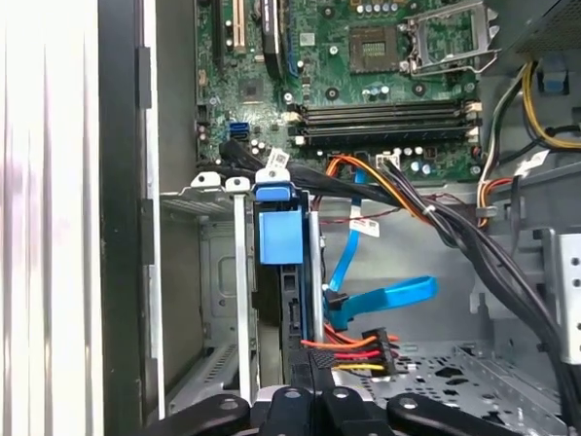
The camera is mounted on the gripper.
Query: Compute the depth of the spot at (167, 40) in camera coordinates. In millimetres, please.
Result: 258
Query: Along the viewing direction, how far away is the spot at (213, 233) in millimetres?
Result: 350
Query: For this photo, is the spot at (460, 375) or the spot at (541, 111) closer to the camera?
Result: spot at (460, 375)
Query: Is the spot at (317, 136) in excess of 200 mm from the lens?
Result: yes
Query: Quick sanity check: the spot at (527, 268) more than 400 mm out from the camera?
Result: no
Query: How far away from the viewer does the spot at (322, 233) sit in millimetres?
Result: 348
